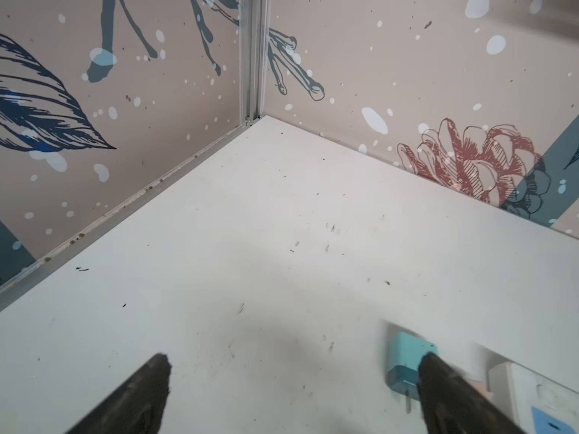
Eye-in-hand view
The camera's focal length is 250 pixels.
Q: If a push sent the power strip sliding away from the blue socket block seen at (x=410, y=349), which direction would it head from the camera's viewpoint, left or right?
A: right
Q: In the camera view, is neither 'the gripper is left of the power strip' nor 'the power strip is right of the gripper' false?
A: yes
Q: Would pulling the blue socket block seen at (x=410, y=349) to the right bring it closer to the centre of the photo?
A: no
